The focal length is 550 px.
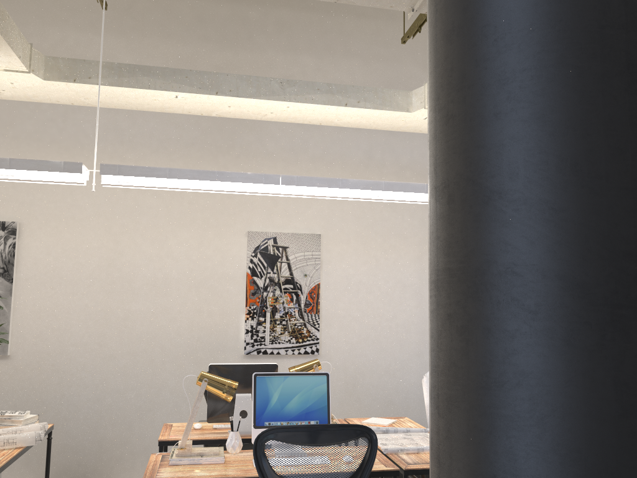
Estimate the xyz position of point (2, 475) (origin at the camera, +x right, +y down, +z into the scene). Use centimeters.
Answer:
(-273, 197, 477)

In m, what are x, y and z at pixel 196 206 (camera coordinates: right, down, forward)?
(-1.18, -0.40, 5.33)

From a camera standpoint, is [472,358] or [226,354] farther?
[226,354]

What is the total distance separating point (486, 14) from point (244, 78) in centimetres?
309

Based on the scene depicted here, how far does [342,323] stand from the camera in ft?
18.1

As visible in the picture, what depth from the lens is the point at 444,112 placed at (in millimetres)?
1207

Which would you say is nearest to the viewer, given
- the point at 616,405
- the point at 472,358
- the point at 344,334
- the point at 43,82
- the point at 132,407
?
the point at 616,405

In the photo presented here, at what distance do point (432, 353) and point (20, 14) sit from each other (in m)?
5.55

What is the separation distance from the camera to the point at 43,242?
502cm

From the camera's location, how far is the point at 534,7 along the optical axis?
1069 millimetres

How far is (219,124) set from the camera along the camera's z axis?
545 cm

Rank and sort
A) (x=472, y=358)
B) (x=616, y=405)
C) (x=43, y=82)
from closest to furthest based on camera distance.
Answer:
(x=616, y=405) → (x=472, y=358) → (x=43, y=82)

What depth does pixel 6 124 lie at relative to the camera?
16.6 feet

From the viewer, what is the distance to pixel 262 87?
4.01 m

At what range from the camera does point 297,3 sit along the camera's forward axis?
5.74 m

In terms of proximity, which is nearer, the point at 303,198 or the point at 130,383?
the point at 130,383

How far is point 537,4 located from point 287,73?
15.8 ft

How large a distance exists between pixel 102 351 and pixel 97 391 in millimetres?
351

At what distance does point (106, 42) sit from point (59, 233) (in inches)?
74.7

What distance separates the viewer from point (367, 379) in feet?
18.0

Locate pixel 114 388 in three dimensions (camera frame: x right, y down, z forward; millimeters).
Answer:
(-1854, 1284, 5021)

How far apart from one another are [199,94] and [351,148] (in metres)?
2.15
